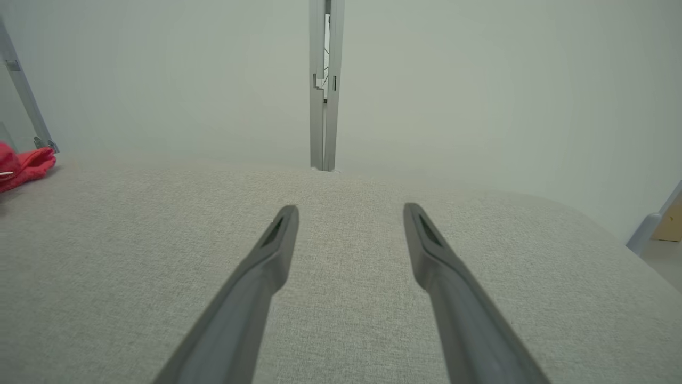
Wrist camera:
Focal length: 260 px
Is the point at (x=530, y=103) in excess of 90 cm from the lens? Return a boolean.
False
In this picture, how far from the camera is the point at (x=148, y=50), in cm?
Depth: 70.4 cm.
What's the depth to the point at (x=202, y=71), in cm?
It's 71.1 cm away.
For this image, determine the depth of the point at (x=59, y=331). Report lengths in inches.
7.6 in.
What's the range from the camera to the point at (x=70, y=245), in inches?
Estimated at 10.5 in.
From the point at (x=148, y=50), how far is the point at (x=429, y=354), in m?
Roughly 0.935 m.
